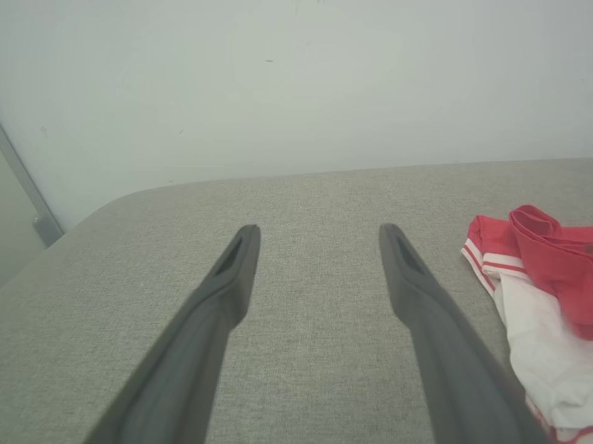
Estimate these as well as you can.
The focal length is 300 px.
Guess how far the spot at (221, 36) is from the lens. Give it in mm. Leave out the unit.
550
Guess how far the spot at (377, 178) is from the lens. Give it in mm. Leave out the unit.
433
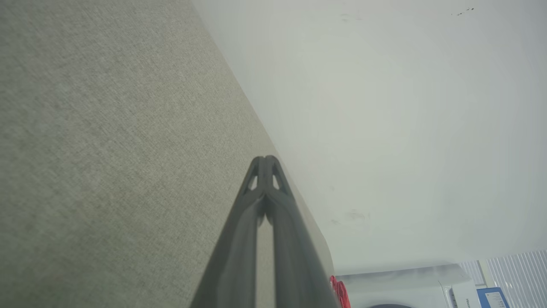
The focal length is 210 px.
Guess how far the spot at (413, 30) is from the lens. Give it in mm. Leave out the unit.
490
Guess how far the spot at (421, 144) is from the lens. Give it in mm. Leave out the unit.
661
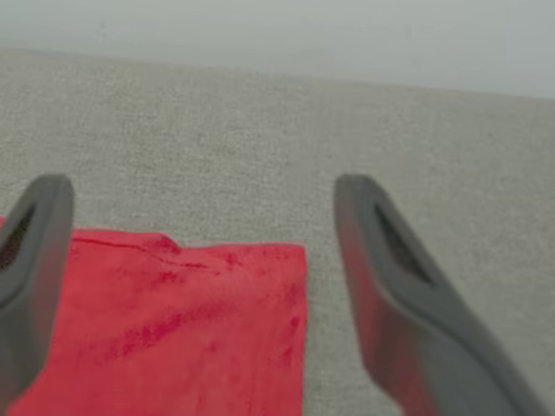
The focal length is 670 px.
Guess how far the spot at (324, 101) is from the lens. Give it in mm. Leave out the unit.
414
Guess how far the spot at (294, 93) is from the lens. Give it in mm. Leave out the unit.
417
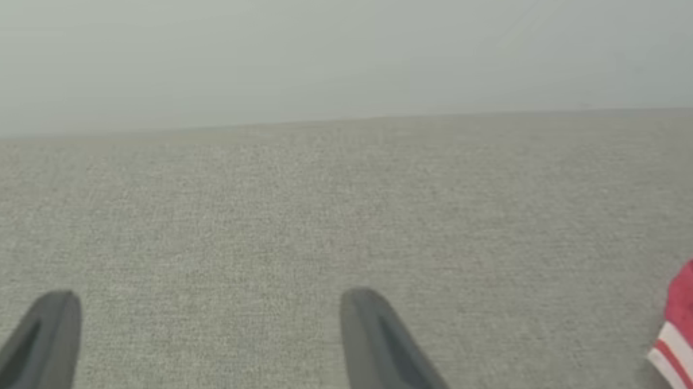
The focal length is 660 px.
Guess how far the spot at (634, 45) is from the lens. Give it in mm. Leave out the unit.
612
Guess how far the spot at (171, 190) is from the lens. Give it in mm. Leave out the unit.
347
